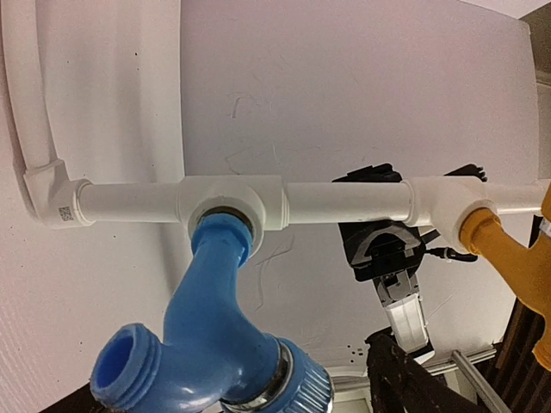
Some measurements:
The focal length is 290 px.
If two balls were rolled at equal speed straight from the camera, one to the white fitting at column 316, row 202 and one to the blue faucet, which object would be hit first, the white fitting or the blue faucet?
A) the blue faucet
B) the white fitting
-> A)
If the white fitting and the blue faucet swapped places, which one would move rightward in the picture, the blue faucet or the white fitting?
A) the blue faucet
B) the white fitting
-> A)
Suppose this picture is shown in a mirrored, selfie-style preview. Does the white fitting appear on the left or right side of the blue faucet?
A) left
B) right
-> A)
